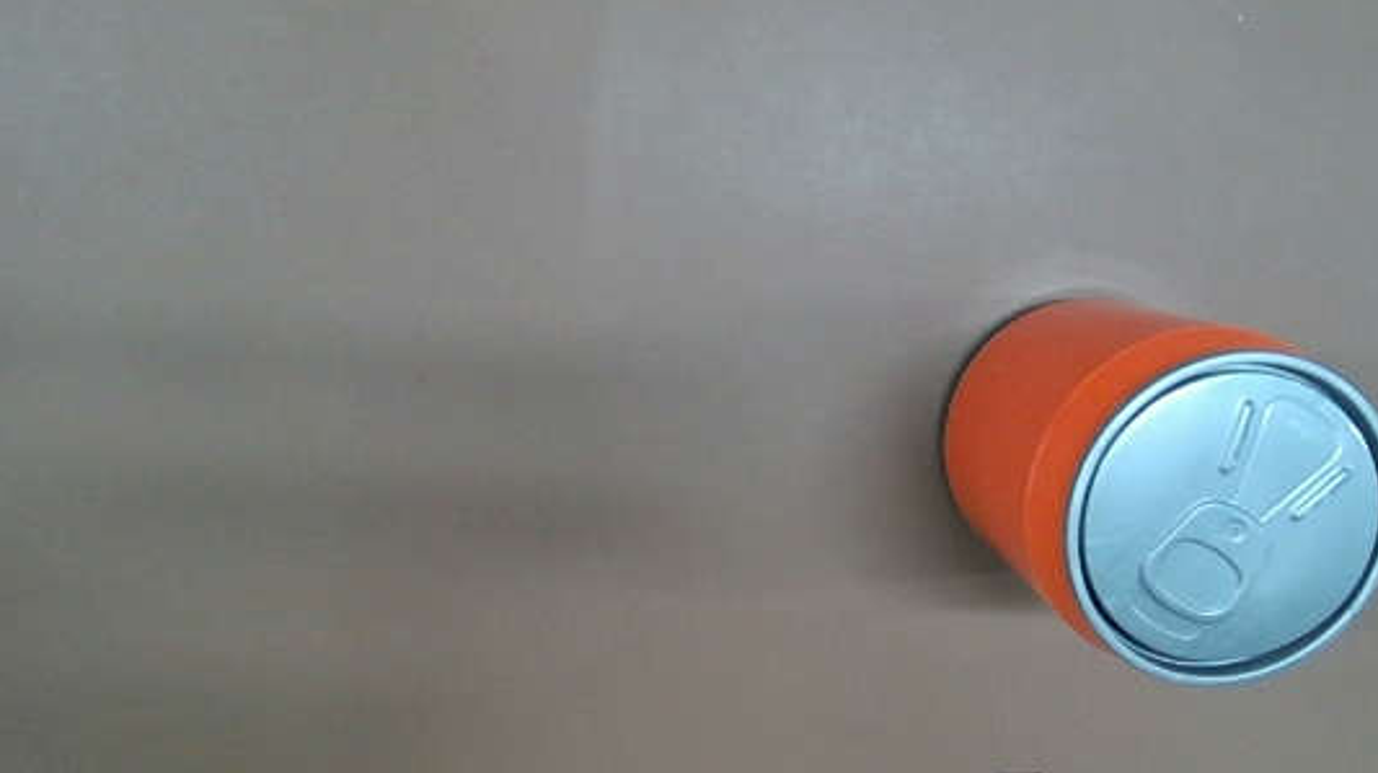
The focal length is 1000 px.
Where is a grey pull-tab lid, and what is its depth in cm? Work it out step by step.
Location: (1237, 500)
Edge pixels: (1233, 355), (1233, 678)
Size in pixels = 678 - 355 = 323 px
Physical size ~ 15.7 cm
Depth = focal length * physical size / size in pixels = 1000 * 15.7 / 323 = 48.6 cm
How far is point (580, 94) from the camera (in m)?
0.599
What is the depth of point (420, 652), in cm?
66.5
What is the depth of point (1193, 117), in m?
0.626
